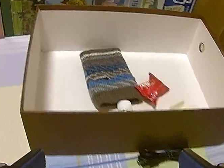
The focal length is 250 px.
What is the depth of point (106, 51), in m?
0.519
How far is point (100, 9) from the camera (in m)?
0.459
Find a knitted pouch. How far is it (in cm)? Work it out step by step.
Position in the image: (107, 76)
Edges: (86, 84), (130, 72)
Size in pixels = sqrt((130 - 86)^2 + (84 - 72)^2) = 46 px
Real size: about 9.1 cm
Depth = focal length * real size / size in pixels = 250 * 9.1 / 46 = 49.5 cm
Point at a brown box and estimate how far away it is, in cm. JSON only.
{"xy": [129, 127], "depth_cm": 33.2}
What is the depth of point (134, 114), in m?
0.307
